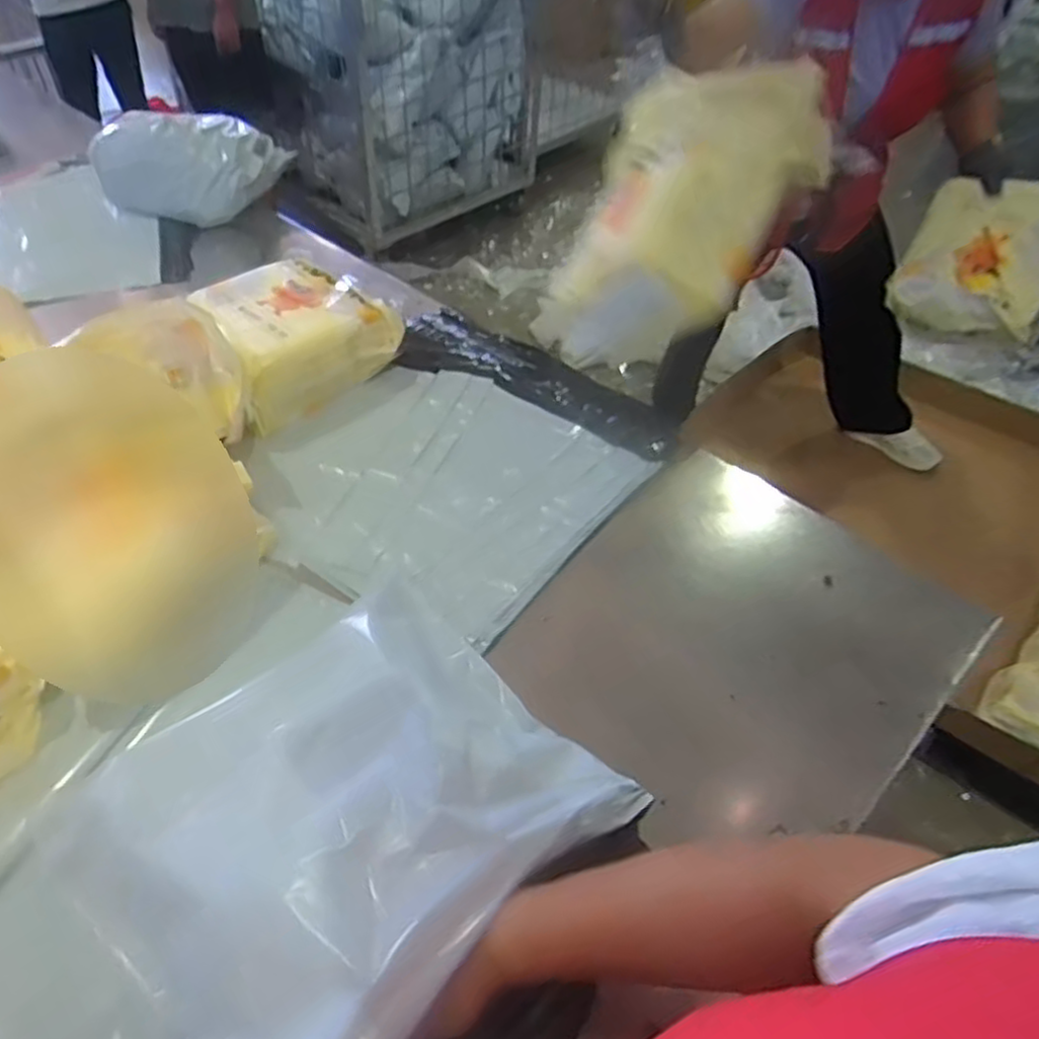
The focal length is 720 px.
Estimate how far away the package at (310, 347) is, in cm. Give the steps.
Endpoints: (244, 396), (402, 319)
Actual size ~ 25.7 cm
Size in the image = sqrt((402 - 244)**2 + (396 - 319)**2) = 176 px
Depth = focal length * actual size / size in the image = 720 * 25.7 / 176 = 105.1 cm
